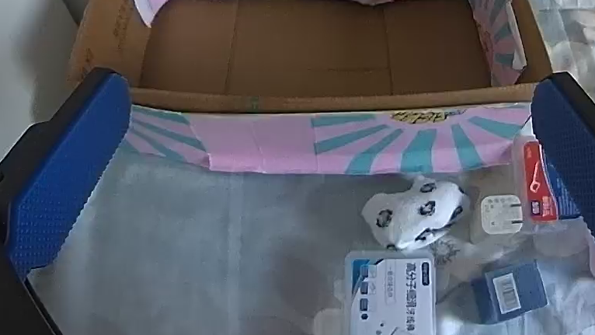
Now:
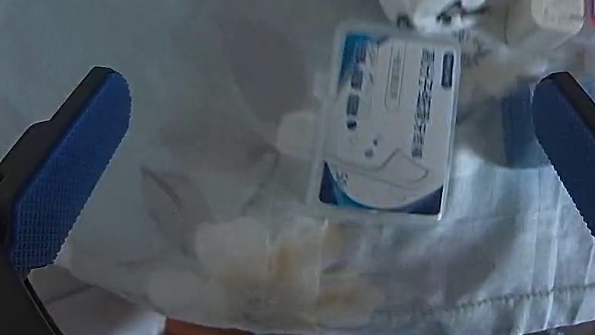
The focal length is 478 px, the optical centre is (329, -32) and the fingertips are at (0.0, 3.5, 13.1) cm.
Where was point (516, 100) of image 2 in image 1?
[481, 282]
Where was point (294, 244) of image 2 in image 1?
out of view
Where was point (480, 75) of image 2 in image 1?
[453, 268]
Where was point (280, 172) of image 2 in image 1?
out of view
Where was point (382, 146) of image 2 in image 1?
[387, 326]
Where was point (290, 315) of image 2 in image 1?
out of view
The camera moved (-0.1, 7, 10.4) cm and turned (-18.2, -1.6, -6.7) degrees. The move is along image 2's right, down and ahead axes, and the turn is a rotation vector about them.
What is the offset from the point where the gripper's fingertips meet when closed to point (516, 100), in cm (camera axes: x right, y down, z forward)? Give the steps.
Match in image 1: (481, 282)
Lens distortion: too large to triangulate
Depth by eye ≈ 21.1 cm
Right of the camera ≈ 9.0 cm
Down from the camera ≈ 6.4 cm
From the fingertips = (right, down, depth) - fingertips = (9.0, 6.4, 21.1) - (0.0, 3.5, 13.1) = (9.0, 2.9, 8.0) cm
Would closing now pinch that exact spot? no
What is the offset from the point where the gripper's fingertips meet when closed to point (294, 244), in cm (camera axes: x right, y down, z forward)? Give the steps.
Match in image 1: out of view, so can't triangulate
Depth by eye ≈ 18.0 cm
Right of the camera ≈ -1.5 cm
Down from the camera ≈ 11.8 cm
From the fingertips = (right, down, depth) - fingertips = (-1.5, 11.8, 18.0) - (0.0, 3.5, 13.1) = (-1.5, 8.3, 4.9) cm
Would closing now pinch that exact spot? no
